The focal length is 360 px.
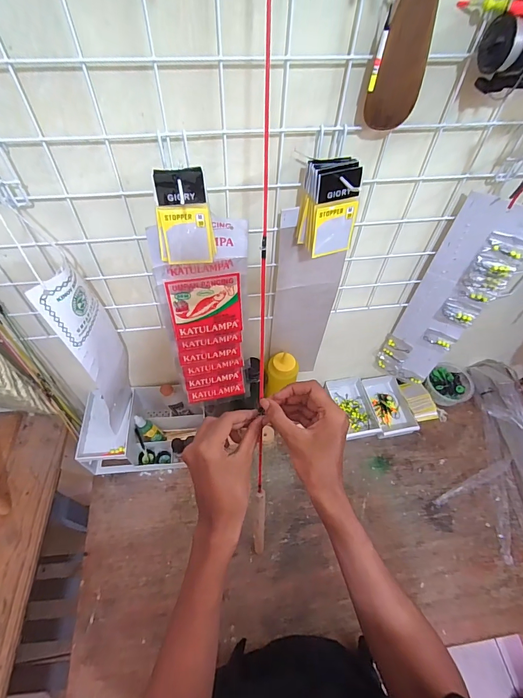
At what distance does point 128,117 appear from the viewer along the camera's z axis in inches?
13.76

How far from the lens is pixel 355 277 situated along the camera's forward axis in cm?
55.5

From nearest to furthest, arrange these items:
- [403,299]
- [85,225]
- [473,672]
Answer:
1. [85,225]
2. [403,299]
3. [473,672]

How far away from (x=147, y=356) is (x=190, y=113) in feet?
1.476

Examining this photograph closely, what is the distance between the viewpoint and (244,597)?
615mm

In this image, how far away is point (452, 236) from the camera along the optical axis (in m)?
0.499

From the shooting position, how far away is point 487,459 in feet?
2.489

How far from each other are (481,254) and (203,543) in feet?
1.656

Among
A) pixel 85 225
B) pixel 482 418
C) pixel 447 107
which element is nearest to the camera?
pixel 447 107

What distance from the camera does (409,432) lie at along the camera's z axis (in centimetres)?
77.5

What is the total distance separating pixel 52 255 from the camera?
18.01 inches

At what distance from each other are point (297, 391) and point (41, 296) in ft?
0.993

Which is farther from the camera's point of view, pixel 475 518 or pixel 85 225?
pixel 475 518

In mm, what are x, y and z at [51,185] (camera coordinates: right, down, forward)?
(-227, -176, 386)

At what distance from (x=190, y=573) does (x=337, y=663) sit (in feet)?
0.888

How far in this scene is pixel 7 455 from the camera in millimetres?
652

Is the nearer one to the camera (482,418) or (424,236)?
(424,236)

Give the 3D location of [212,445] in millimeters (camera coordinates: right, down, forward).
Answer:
(-51, 102, 377)

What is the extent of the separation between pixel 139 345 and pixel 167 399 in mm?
122

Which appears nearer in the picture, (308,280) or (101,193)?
(101,193)

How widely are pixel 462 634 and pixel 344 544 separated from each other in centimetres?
43.1

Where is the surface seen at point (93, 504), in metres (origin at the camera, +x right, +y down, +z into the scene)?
(-0.323, 0.298, 0.687)

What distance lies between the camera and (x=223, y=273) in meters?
0.477
